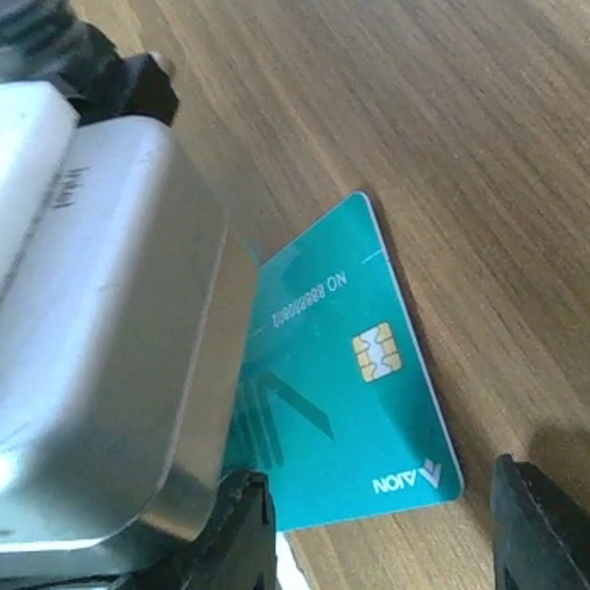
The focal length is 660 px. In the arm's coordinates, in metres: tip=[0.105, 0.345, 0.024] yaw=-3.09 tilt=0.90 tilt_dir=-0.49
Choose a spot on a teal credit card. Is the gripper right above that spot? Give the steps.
Teal credit card: at (335, 418)
Going straight down, the gripper lands at: (451, 476)
Error right in the picture ≈ -0.028 m
Error up in the picture ≈ 0.004 m
Picture right, in the arm's axes = (cos(yaw), sin(yaw)) = (cos(-3.09), sin(-3.09)) = (-0.999, -0.052)
Picture up, in the arm's axes = (-sin(yaw), cos(yaw)) = (0.052, -0.999)
Move = error right × picture right + error up × picture up = -0.028 × (-0.999, -0.052) + 0.004 × (0.052, -0.999) = (0.028, -0.003) m
Target = tip + move = (0.105, 0.345) + (0.028, -0.003) = (0.133, 0.342) m
Length of the move = √(0.028² + (-0.003)²) = 0.028 m
Lined up (within 0.02 m)? 0.028 ≥ 0.02, so no
